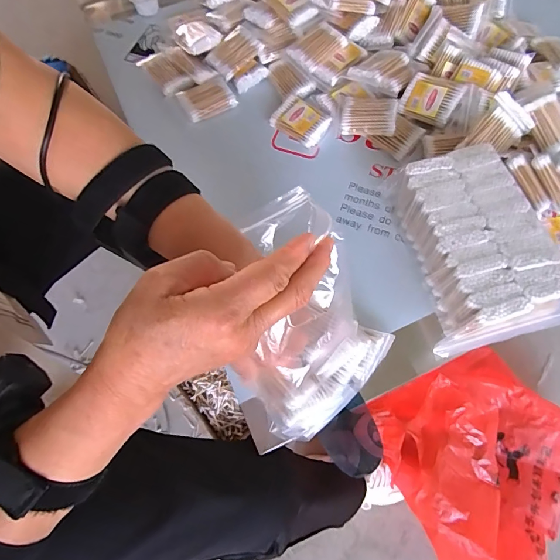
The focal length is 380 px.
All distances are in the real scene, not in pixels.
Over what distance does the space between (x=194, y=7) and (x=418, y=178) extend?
493mm

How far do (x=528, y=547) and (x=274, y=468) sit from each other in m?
0.557

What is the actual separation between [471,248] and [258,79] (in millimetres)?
413

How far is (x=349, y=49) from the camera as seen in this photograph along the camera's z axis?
57.1 centimetres

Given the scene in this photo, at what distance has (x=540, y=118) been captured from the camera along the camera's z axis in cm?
48.6

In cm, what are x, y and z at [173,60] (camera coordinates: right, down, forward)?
(-15.5, -32.6, 59.7)

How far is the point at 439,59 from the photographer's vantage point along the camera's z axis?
0.536 metres

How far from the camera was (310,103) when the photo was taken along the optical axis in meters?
0.569

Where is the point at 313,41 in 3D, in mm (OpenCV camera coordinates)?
(53, -350, 577)

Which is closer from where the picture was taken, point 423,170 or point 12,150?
point 12,150

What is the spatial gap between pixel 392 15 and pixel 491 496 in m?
0.786

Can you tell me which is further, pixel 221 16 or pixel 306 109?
pixel 221 16

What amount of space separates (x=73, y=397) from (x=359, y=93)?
52.6 cm

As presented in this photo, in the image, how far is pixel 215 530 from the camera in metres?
0.341

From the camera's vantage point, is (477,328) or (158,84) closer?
(477,328)

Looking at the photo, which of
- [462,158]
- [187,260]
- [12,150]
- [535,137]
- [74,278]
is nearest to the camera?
[187,260]

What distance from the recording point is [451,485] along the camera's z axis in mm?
595

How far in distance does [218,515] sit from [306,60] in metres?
0.577

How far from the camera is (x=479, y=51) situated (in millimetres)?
518

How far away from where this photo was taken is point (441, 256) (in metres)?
0.410

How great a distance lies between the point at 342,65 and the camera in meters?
0.568

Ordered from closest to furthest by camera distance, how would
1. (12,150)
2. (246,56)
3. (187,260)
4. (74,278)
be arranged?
(187,260) → (12,150) → (246,56) → (74,278)

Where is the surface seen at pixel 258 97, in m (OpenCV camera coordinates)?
(-0.030, -0.274, 0.596)
